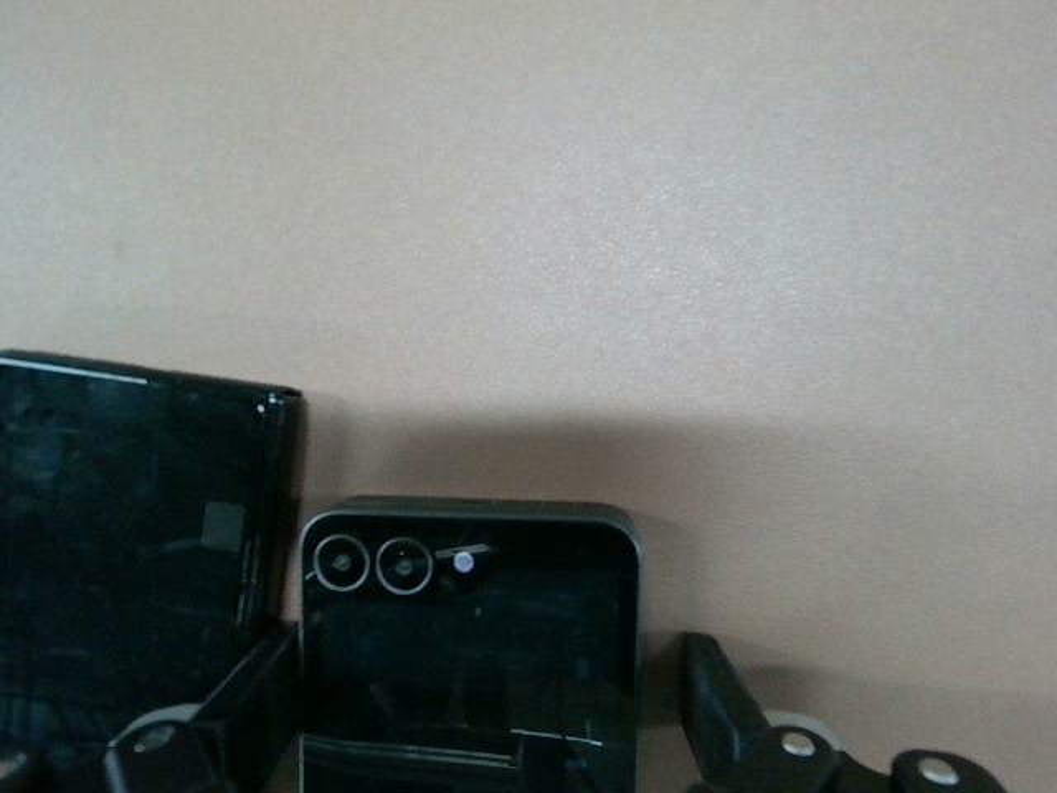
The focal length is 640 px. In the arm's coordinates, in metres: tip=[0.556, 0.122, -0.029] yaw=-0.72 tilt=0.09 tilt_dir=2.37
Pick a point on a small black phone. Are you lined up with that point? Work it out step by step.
Small black phone: at (471, 653)
Spot straight below the gripper: (493, 645)
Gap right in the image ≈ 0.002 m
Gap up in the image ≈ 0.015 m
Image right, in the arm's axes = (cos(yaw), sin(yaw)) = (cos(-0.72), sin(-0.72)) = (0.752, -0.659)
Image up, in the arm's axes = (-sin(yaw), cos(yaw)) = (0.659, 0.752)
Move = gap right × image right + gap up × image up = 0.002 × (0.752, -0.659) + 0.015 × (0.659, 0.752) = (0.011, 0.010) m
Goal = tip + move = (0.556, 0.122) + (0.011, 0.010) = (0.567, 0.132) m
Distance to move = √(0.011² + 0.010²) = 0.015 m
Lined up (within 0.02 m)? 0.015 < 0.02, so yes
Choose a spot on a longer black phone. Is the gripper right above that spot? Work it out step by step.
Longer black phone: at (134, 547)
Spot straight below the gripper: (493, 645)
Gap right in the image ≈ -0.074 m
Gap up in the image ≈ 0.034 m
Image right, in the arm's axes = (cos(yaw), sin(yaw)) = (cos(-0.72), sin(-0.72)) = (0.752, -0.659)
Image up, in the arm's axes = (-sin(yaw), cos(yaw)) = (0.659, 0.752)
Move = gap right × image right + gap up × image up = -0.074 × (0.752, -0.659) + 0.034 × (0.659, 0.752) = (-0.033, 0.074) m
Goal = tip + move = (0.556, 0.122) + (-0.033, 0.074) = (0.523, 0.196) m
Distance to move = √((-0.033)² + 0.074²) = 0.081 m
Lined up (within 0.02 m)? 0.081 ≥ 0.02, so no
